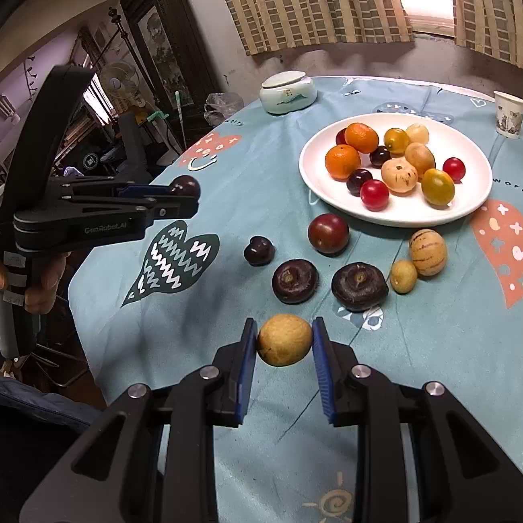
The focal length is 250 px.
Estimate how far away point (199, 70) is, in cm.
117.9
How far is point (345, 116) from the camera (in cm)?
41.7
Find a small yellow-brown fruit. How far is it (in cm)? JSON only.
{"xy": [285, 334], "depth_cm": 10.6}
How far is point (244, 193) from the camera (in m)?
0.34
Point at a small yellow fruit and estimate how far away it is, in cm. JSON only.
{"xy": [402, 271], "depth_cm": 19.3}
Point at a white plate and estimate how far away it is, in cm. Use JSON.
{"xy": [400, 207], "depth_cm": 24.9}
